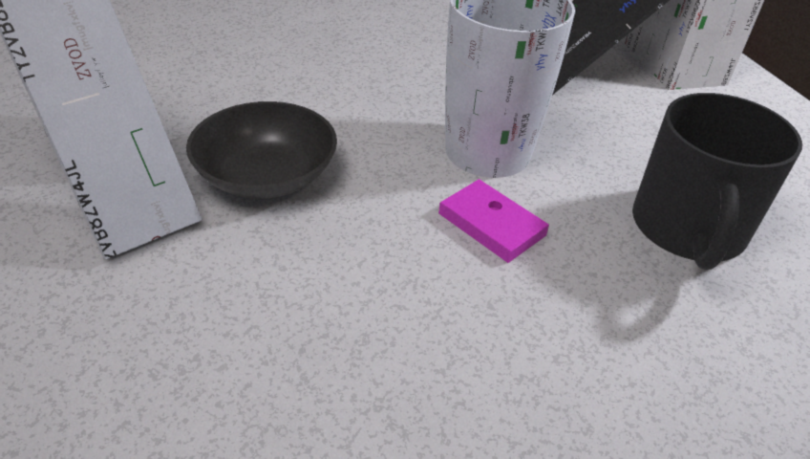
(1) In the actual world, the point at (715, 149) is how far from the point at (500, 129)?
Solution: Approximately 6 inches
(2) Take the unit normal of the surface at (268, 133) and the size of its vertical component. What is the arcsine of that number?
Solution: Approximately 47°
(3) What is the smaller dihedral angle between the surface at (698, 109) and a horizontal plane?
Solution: Approximately 90°
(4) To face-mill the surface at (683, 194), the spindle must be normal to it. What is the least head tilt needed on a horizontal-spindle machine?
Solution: Approximately 1°
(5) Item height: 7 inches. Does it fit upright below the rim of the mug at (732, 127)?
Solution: No
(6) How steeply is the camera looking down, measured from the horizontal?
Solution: Approximately 43°
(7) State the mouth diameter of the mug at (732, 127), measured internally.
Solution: Approximately 3 inches
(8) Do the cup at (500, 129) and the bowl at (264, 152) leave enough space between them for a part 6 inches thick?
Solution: No
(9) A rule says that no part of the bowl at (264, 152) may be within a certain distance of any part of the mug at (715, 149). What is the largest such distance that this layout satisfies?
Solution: Approximately 8 inches
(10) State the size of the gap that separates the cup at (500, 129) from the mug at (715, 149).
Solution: Approximately 3 inches
